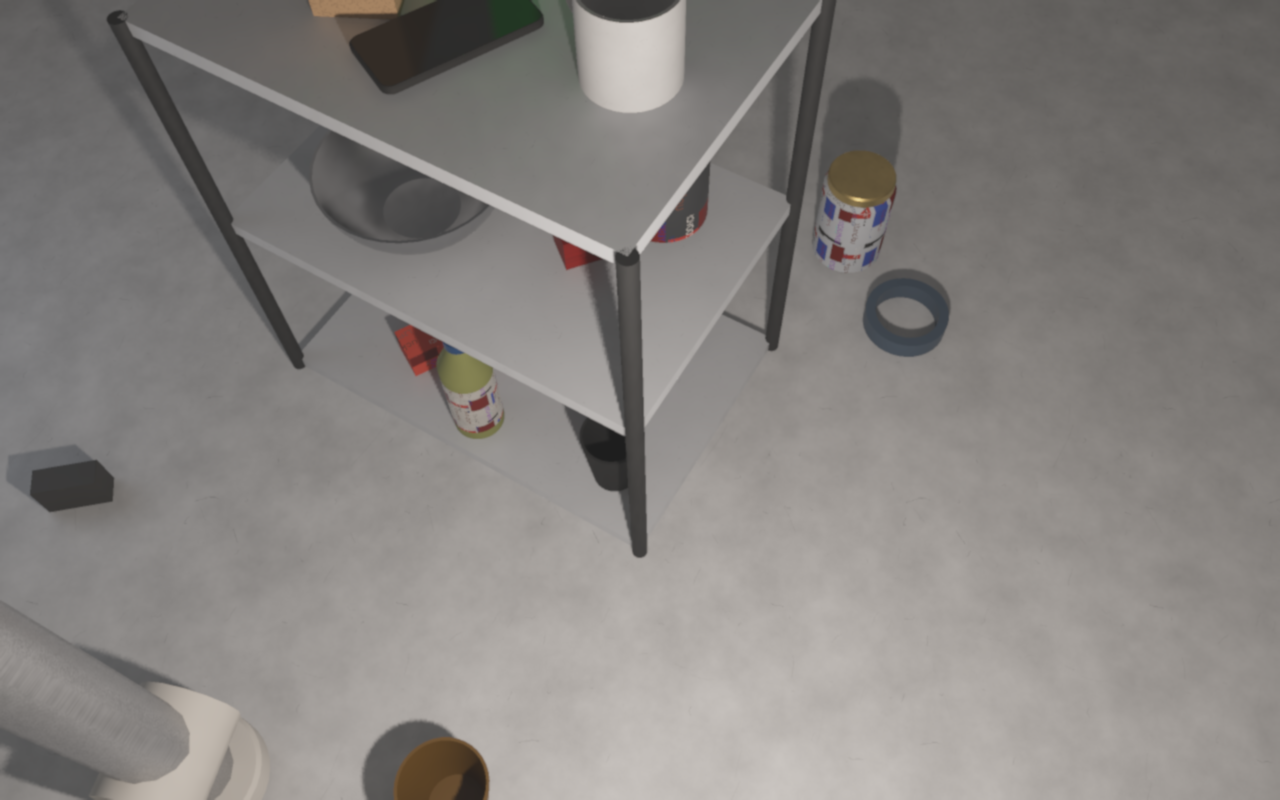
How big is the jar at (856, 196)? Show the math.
Actual span: about 15.0 cm
Opposite edges: (839, 270), (868, 151)
Span in the image = sqrt((868 - 839)^2 + (270 - 151)^2) = 122 px
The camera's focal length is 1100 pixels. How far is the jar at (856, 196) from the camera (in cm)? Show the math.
Depth = focal length * actual span / span in the image = 1100 * 15.0 / 122 = 135.2 cm
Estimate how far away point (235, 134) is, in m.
1.518
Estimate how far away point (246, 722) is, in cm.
107.7
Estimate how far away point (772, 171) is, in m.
1.468
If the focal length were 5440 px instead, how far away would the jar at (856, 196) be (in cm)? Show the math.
Depth = focal length * actual span / span in the image = 5440 * 15.0 / 122 = 668.9 cm
